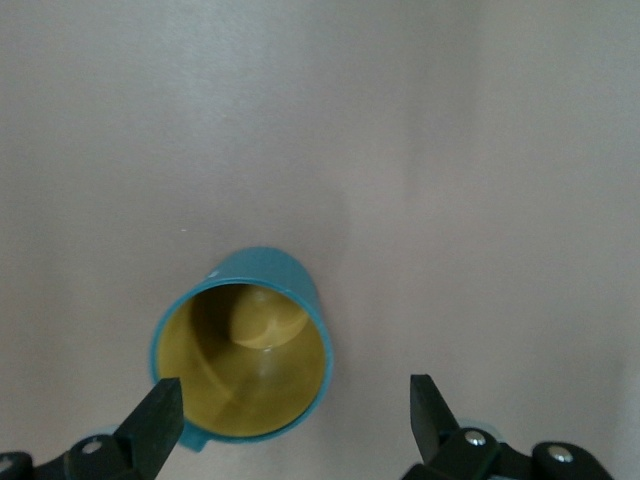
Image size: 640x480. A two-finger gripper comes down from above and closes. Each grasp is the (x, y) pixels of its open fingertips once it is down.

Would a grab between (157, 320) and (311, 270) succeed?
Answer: Yes

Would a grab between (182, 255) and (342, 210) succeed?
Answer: No

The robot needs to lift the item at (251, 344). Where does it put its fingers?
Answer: [[182, 390], [342, 358]]

